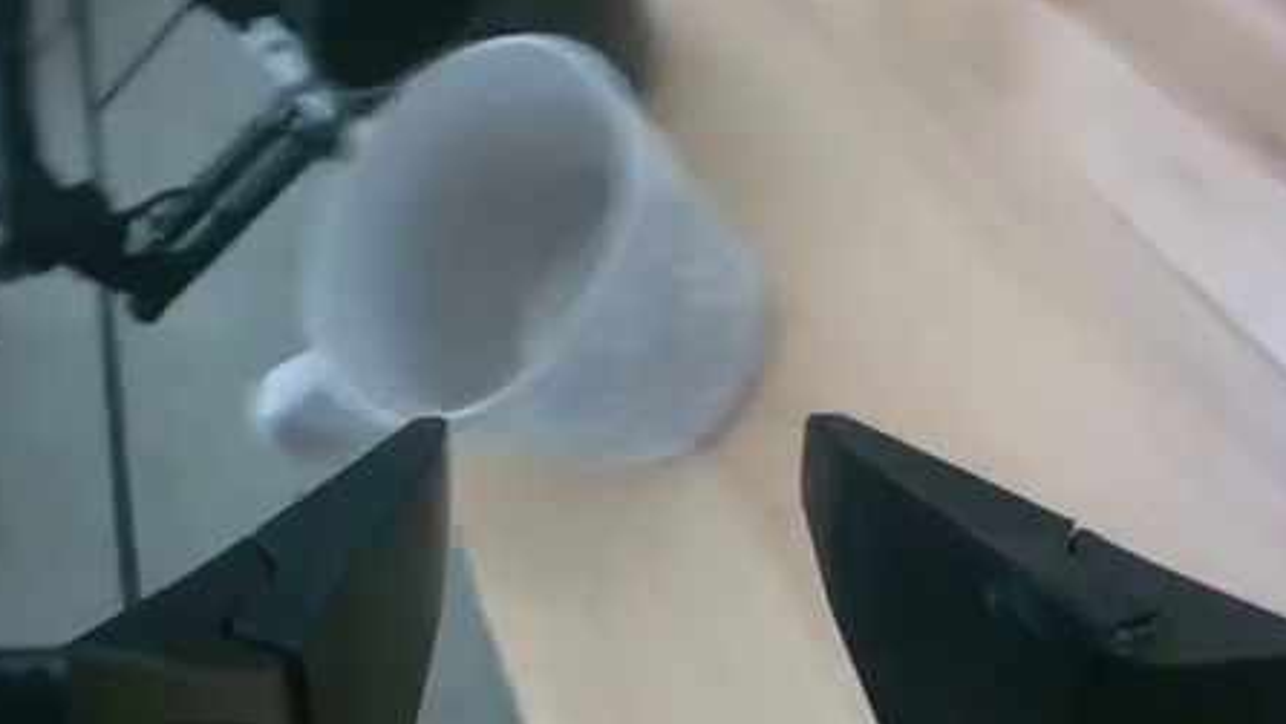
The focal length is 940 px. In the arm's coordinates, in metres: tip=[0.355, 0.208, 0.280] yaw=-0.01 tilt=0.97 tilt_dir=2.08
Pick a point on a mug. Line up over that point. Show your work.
Mug: at (537, 284)
Where the gripper would land: (1064, 632)
Gap right in the image ≈ -0.109 m
Gap up in the image ≈ 0.102 m
Image right, in the arm's axes = (cos(yaw), sin(yaw)) = (cos(-0.01), sin(-0.01)) = (1.000, -0.010)
Image up, in the arm's axes = (-sin(yaw), cos(yaw)) = (0.010, 1.000)
Move = gap right × image right + gap up × image up = -0.109 × (1.000, -0.010) + 0.102 × (0.010, 1.000) = (-0.108, 0.103) m
New position = tip + move = (0.355, 0.208) + (-0.108, 0.103) = (0.247, 0.311) m
Length of the move = √((-0.108)² + 0.103²) = 0.149 m
Lined up already (within 0.02 m)? 0.149 ≥ 0.02, so no
